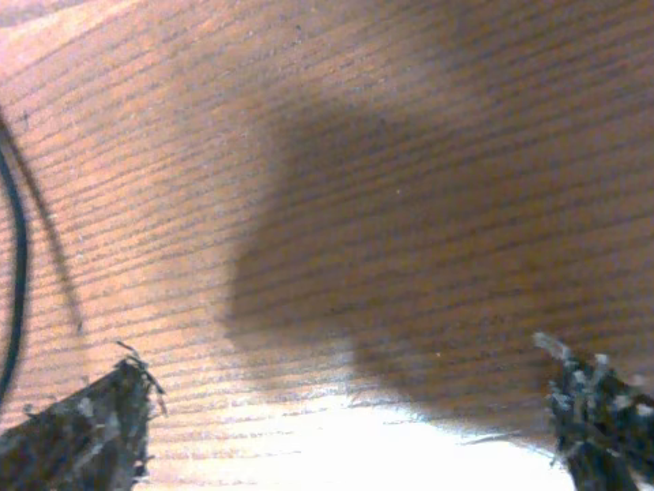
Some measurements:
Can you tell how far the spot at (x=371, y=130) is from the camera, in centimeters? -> Around 11.1 cm
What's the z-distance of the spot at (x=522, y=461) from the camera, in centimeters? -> Around 10.2 cm
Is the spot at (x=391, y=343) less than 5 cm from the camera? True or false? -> False
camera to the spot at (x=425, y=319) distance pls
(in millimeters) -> Around 109 mm
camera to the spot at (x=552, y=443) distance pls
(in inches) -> Around 3.9 in
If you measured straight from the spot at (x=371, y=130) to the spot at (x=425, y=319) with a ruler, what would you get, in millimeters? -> Around 49 mm
